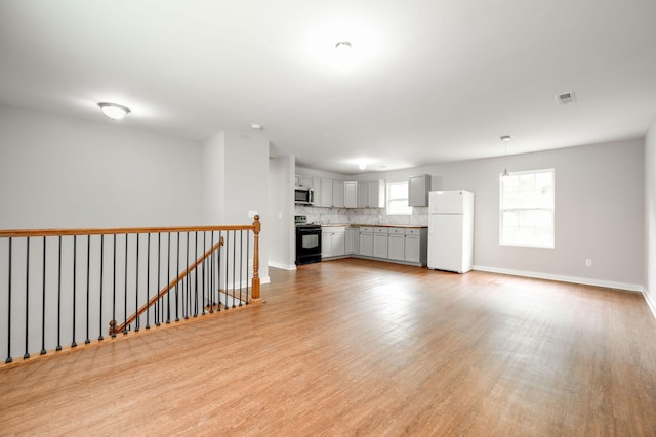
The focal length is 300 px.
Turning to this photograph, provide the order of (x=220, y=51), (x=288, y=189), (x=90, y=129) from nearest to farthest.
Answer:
(x=220, y=51), (x=90, y=129), (x=288, y=189)

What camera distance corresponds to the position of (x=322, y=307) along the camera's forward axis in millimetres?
3865

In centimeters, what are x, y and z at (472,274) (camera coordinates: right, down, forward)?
(293, 115, 606)

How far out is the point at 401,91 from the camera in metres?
3.15

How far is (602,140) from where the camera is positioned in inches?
193

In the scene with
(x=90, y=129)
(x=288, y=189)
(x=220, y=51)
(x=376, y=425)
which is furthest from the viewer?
(x=288, y=189)

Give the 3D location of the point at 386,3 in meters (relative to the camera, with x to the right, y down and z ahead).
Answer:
(0.37, -1.35, 1.87)

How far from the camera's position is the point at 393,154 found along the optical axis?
6172 millimetres

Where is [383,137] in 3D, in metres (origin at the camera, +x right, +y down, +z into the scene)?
(0.93, -1.35, 4.96)

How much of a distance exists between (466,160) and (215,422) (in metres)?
6.65

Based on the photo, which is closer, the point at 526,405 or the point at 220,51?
the point at 526,405

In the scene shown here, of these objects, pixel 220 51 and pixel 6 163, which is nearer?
pixel 220 51

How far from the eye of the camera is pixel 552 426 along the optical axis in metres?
1.71

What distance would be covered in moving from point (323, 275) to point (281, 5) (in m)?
4.71

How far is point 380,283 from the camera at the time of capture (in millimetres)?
5242

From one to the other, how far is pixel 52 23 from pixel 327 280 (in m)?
4.60

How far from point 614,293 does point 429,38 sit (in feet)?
16.9

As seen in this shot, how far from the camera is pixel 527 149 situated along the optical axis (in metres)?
5.57

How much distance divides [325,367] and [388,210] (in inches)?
254

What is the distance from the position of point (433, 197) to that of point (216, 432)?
5.94m

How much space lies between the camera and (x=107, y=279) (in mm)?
4512

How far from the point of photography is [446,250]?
249 inches

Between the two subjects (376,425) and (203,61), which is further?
(203,61)
